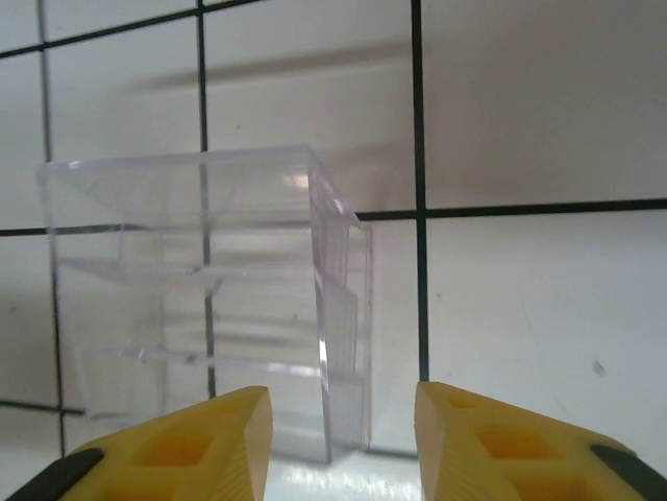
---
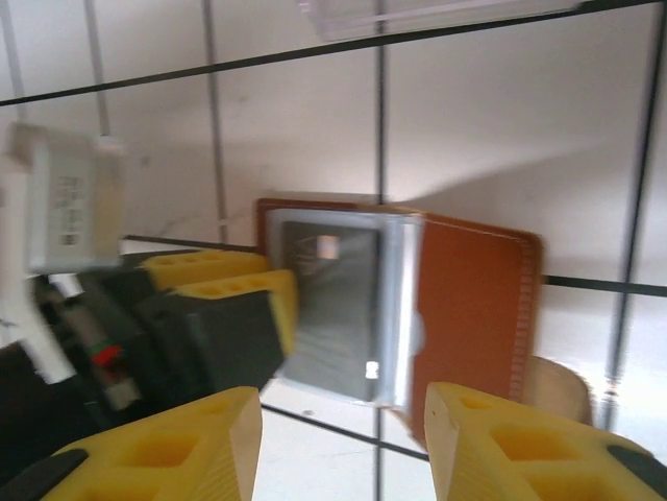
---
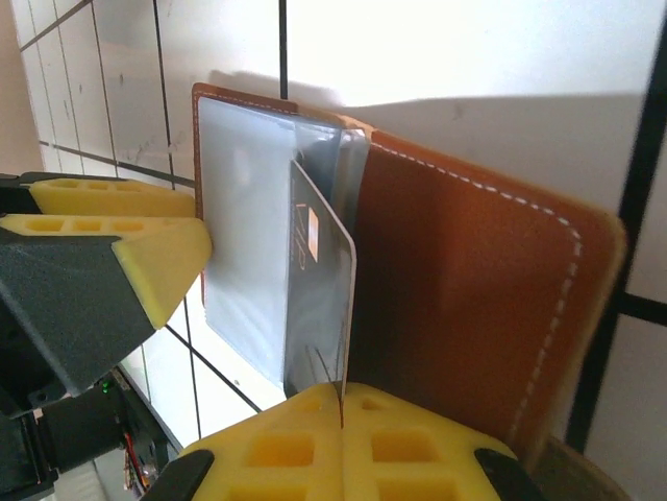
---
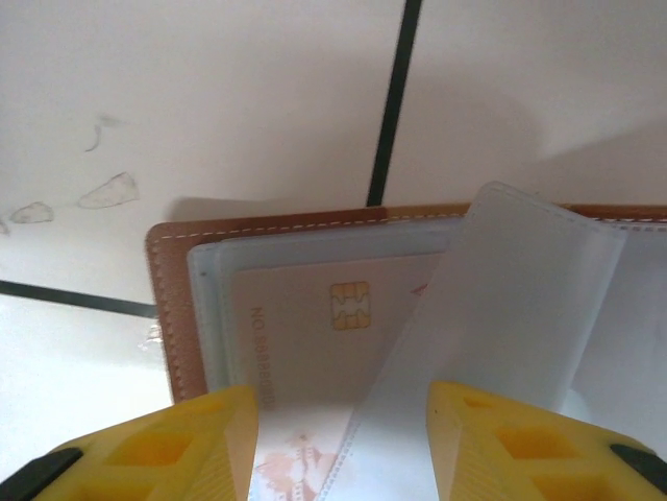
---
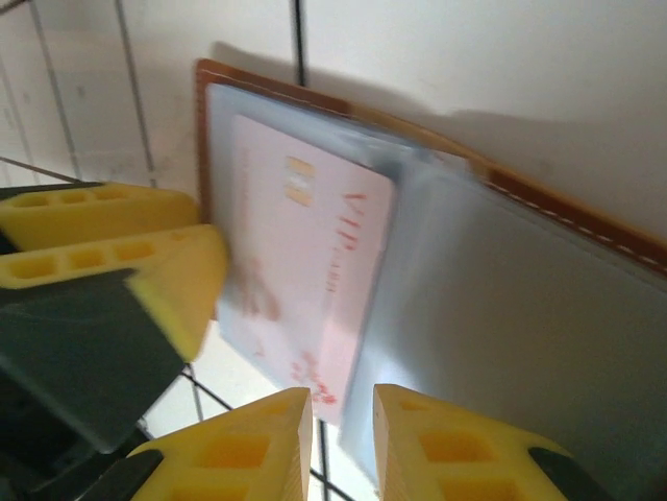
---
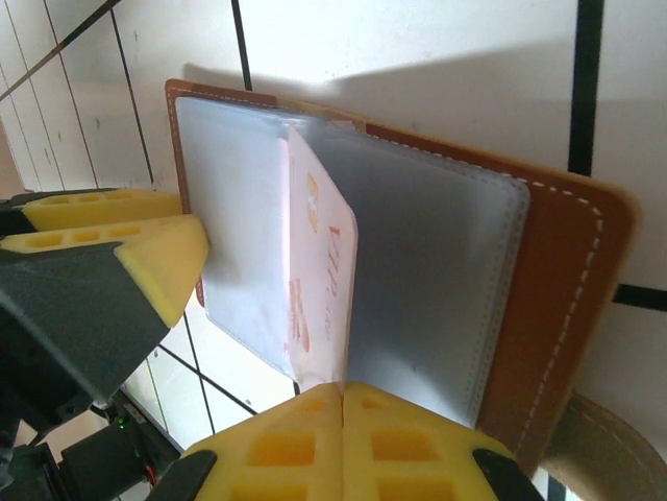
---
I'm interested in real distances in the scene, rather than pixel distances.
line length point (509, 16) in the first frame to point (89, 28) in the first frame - 20.4 cm.
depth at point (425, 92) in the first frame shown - 16.3 cm.
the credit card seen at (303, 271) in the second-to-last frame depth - 11.9 cm.
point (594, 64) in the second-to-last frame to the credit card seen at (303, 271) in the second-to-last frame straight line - 8.2 cm.
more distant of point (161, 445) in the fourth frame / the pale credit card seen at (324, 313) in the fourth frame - The pale credit card seen at (324, 313) in the fourth frame.
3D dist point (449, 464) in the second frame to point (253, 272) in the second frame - 15.7 cm.
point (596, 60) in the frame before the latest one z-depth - 6.7 cm.
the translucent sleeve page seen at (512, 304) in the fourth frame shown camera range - 9.5 cm.
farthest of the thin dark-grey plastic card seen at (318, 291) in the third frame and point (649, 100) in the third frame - The thin dark-grey plastic card seen at (318, 291) in the third frame.
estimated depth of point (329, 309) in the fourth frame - 9.7 cm.
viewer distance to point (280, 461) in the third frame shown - 7.2 cm.
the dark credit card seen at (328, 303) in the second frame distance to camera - 20.3 cm.
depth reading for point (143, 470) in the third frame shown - 37.8 cm.
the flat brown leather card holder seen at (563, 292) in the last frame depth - 7.5 cm.
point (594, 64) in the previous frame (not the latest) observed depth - 6.8 cm.
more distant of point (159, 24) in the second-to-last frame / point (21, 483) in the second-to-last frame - Point (159, 24) in the second-to-last frame.
